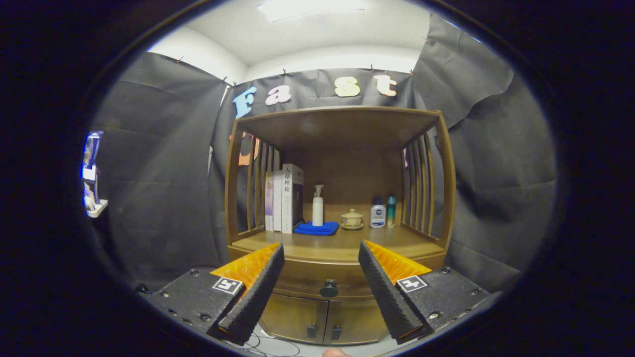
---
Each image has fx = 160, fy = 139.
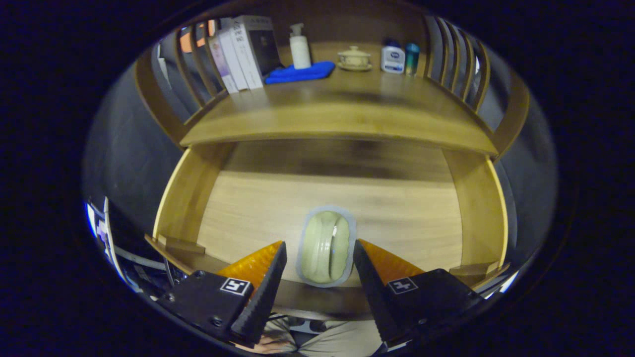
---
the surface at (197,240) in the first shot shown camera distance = 80 cm
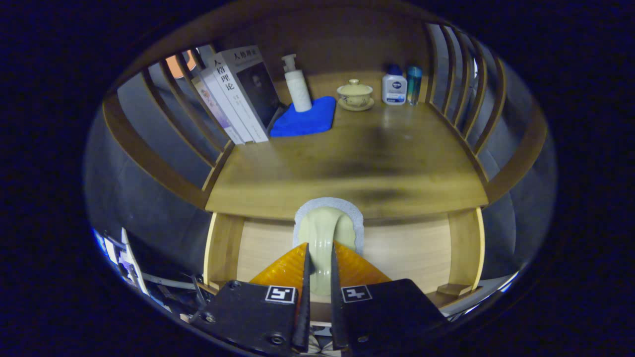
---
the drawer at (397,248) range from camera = 27 cm
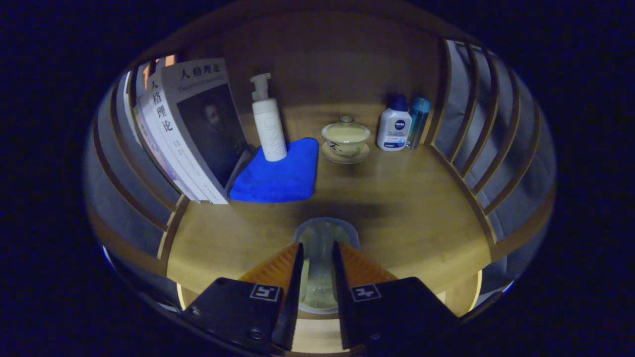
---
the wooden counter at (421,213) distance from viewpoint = 19 cm
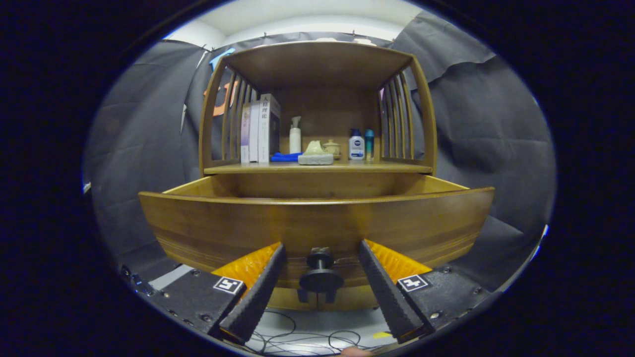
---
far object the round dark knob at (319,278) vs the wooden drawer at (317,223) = The wooden drawer
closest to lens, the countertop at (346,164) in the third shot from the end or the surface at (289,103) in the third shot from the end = The countertop at (346,164) in the third shot from the end
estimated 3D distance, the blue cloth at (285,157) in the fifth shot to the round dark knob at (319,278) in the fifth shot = 44 cm
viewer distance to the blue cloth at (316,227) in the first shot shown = 52 cm
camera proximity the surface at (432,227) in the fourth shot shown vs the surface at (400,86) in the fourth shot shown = The surface at (432,227) in the fourth shot shown
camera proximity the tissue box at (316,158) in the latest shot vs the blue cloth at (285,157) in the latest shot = The tissue box
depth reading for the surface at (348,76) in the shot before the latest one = 21 cm
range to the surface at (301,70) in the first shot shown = 121 cm
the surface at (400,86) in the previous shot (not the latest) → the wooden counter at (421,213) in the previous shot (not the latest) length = 26 cm
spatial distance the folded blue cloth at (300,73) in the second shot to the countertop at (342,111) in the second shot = 20 cm
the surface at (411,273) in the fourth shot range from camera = 13 cm
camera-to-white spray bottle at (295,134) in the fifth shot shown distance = 58 cm
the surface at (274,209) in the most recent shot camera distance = 13 cm
